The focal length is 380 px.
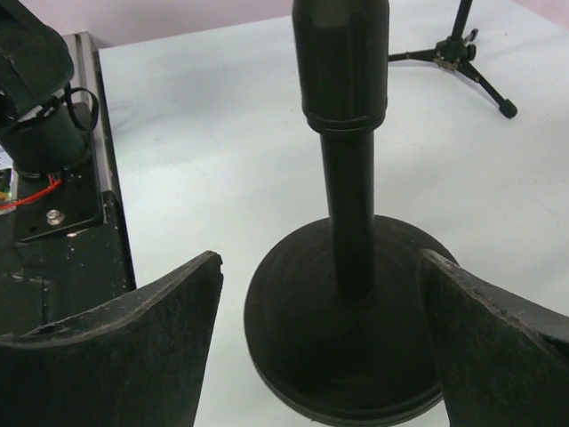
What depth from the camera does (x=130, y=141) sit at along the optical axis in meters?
0.44

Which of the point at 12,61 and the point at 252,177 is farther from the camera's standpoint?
the point at 252,177

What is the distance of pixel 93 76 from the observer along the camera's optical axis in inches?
20.99

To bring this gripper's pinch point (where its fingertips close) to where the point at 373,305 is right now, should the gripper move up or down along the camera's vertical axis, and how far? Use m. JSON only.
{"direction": "down", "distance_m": 0.022}

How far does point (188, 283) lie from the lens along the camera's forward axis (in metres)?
0.11

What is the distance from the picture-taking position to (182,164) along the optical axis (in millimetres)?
413

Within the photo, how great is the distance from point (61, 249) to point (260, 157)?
20.1cm

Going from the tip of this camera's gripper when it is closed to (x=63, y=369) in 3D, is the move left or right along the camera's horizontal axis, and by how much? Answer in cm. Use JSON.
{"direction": "left", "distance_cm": 4.7}

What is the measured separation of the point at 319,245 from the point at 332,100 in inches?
3.68

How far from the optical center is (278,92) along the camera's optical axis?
0.49 m

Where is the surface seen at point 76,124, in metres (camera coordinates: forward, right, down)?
(0.409, -0.211, -0.091)

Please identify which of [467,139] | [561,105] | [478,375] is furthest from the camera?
[561,105]

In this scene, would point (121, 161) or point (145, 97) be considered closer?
point (121, 161)

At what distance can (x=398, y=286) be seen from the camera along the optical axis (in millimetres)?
167

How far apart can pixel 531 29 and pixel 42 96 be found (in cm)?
68.1

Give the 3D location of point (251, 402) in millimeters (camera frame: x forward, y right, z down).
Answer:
(257, -22, 126)

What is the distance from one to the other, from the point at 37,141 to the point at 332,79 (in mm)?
346

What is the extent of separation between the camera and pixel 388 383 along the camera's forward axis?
5.46 inches

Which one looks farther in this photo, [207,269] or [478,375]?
[207,269]

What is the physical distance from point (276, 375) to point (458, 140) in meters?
0.37

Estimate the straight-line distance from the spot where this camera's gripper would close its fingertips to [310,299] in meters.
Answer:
0.03

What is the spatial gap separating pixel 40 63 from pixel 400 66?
1.378 feet

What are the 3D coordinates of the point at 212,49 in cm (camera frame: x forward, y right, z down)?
(57.2, -10.5, -24.0)

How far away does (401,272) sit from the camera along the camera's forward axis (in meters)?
0.17

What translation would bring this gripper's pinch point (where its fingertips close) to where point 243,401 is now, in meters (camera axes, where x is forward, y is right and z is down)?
(0.109, -0.041, 0.108)

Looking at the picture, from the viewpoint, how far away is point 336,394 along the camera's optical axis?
0.14 meters

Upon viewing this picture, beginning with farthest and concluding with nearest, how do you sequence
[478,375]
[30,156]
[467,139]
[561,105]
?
[561,105]
[467,139]
[30,156]
[478,375]
